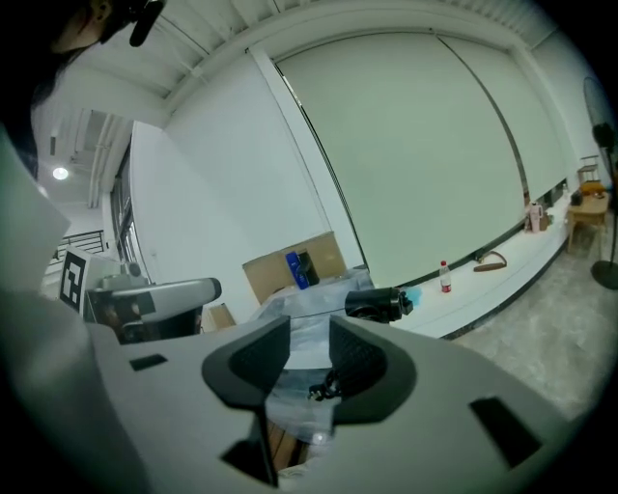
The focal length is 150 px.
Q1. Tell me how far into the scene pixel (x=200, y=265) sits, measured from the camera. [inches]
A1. 38.5 inches

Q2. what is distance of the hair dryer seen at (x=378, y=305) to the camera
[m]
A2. 0.270 meters

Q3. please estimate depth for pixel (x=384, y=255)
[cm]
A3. 86.5 centimeters

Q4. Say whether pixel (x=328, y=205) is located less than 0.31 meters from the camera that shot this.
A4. no

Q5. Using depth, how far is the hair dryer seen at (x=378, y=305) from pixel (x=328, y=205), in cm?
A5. 52.3 centimeters

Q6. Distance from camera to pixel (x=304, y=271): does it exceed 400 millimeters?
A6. yes

